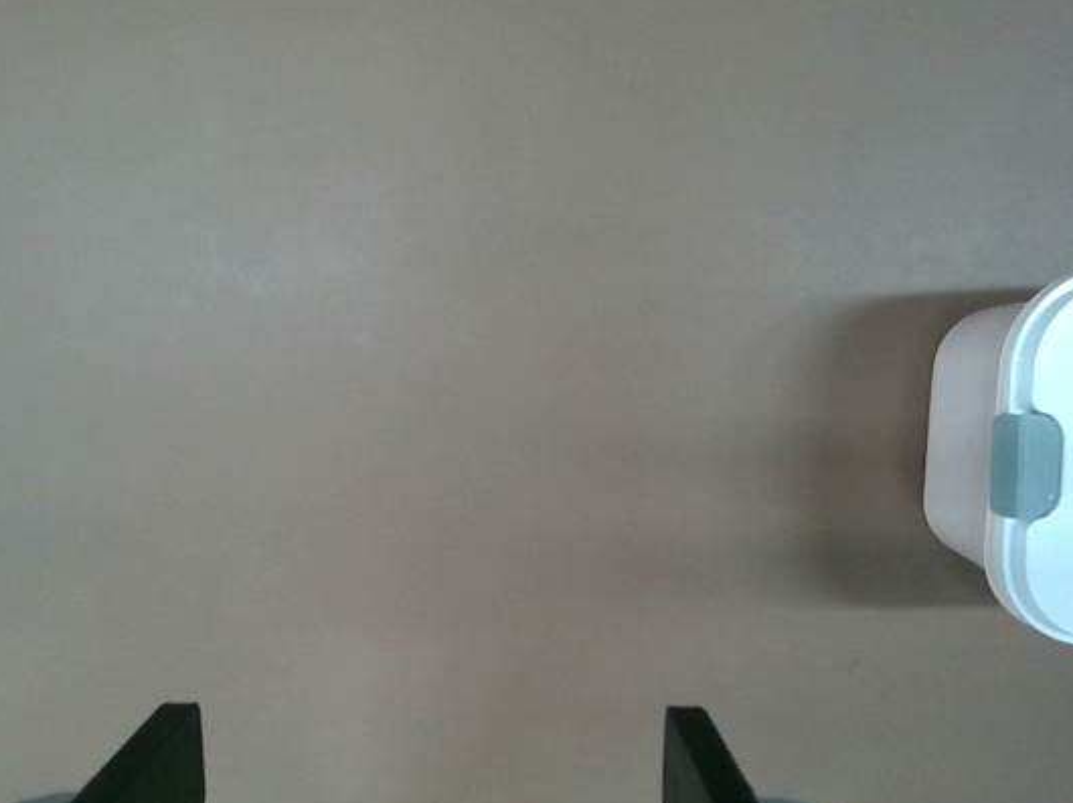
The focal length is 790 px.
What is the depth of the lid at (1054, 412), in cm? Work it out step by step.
Physical size ≈ 22.5 cm
Edge pixels: (1054, 284), (1054, 638)
Apparent size = 638 - 284 = 354 px
Depth = focal length × physical size / apparent size = 790 × 22.5 / 354 = 50.2 cm
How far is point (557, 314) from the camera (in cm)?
62.7
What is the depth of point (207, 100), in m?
0.61
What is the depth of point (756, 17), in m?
0.59
